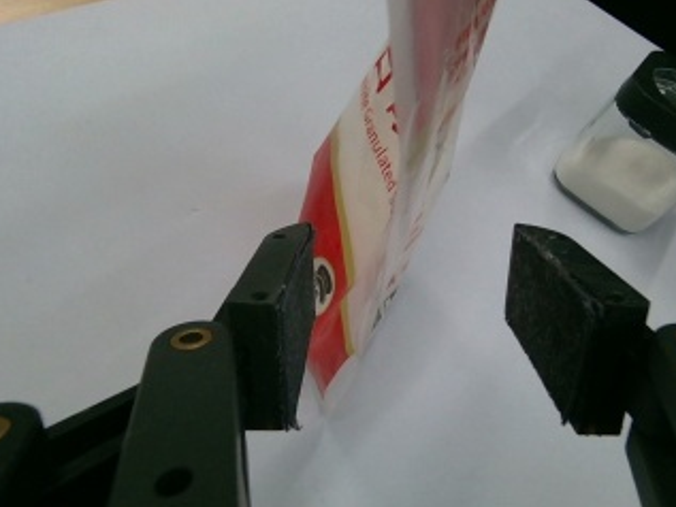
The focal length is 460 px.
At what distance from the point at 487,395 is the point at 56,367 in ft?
0.59

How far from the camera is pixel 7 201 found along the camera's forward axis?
0.21m

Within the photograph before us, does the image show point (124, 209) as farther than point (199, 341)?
Yes

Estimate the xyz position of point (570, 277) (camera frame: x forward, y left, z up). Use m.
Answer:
(0.079, -0.041, -0.004)

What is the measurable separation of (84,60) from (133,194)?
4.00 inches

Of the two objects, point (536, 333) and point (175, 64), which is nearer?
point (536, 333)

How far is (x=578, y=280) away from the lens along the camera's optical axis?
0.255 feet

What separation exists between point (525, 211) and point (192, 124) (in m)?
0.21

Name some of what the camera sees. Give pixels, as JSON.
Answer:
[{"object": "pouch", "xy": [395, 188]}]

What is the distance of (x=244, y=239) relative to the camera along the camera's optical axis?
22.8cm

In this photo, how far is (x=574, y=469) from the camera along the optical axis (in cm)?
20.1

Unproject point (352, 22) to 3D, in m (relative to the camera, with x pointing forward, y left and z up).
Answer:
(0.357, -0.012, 0.180)

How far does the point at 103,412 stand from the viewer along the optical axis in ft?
0.23

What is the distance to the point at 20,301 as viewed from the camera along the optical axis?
18.9 centimetres

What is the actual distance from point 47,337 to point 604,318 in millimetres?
193

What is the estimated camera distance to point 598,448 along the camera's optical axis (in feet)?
0.69

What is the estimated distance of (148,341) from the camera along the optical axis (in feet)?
0.63

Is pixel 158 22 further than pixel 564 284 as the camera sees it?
Yes
